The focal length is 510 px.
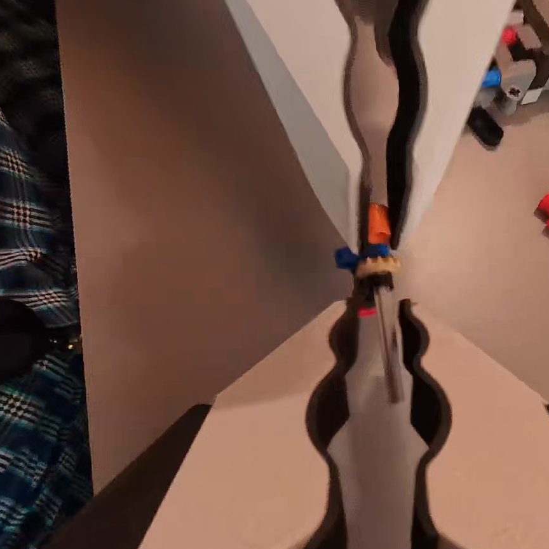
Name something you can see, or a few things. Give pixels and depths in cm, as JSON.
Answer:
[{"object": "thin grey lego axle", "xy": [389, 352], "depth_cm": 13.8}, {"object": "small tan gear", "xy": [381, 267], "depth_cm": 13.5}]

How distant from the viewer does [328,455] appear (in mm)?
153

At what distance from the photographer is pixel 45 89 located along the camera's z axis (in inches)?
12.51

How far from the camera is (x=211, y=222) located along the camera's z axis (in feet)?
0.643

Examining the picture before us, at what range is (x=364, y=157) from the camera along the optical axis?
12.2cm

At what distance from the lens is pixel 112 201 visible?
0.202 metres

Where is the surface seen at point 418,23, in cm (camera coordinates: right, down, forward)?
(3.2, -5.3, 11.5)

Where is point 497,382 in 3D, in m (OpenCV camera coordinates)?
(0.044, 0.021, 0.091)

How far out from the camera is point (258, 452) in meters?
0.082

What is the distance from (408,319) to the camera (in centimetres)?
12.1

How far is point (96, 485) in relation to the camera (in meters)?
0.160
